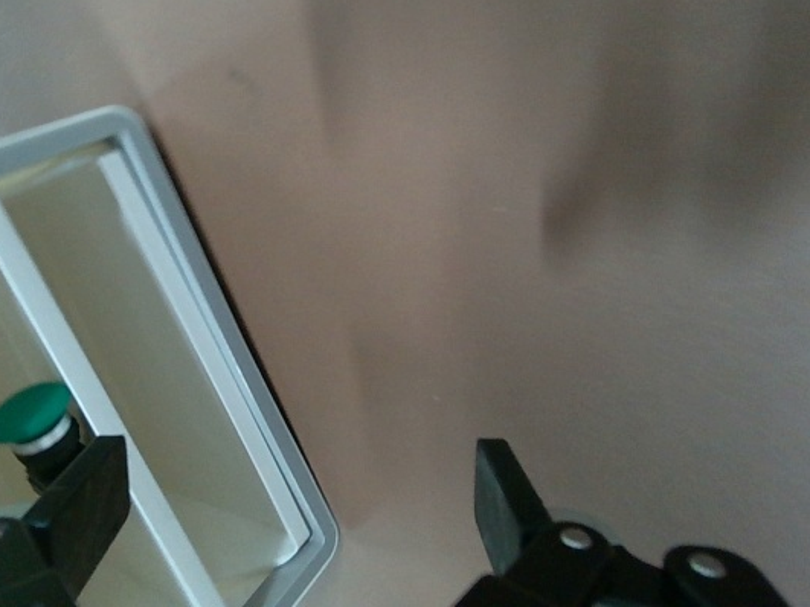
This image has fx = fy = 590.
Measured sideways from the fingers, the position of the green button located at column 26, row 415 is 0.136 m to the left.
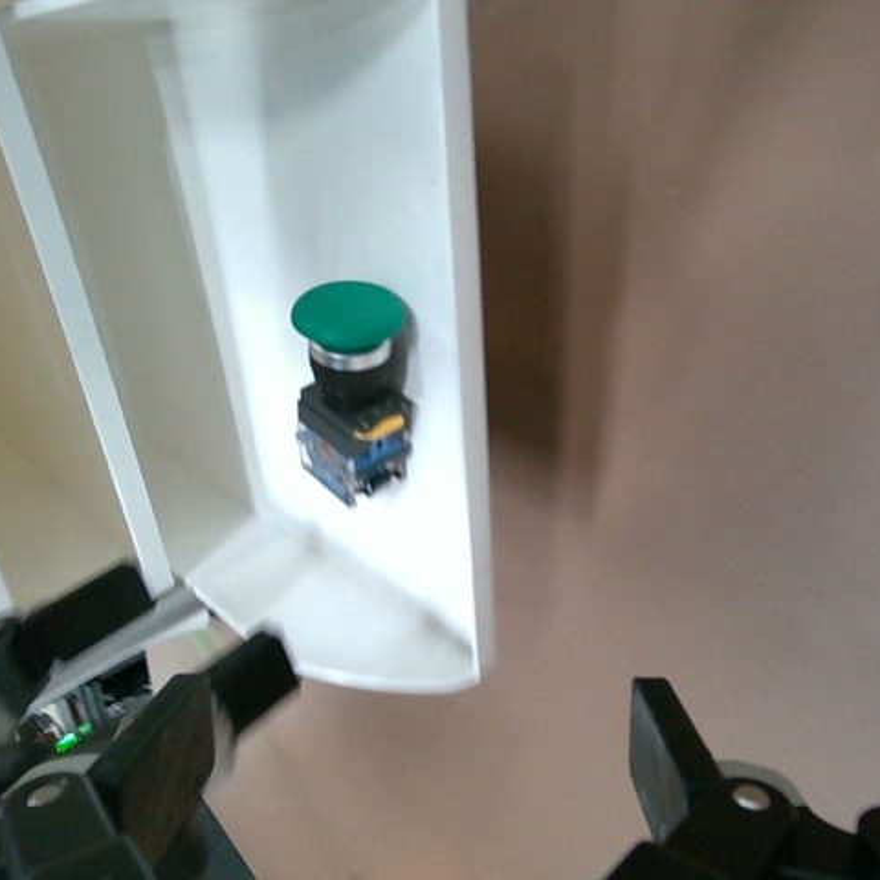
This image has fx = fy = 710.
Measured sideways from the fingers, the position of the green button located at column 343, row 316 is 0.031 m to the left.
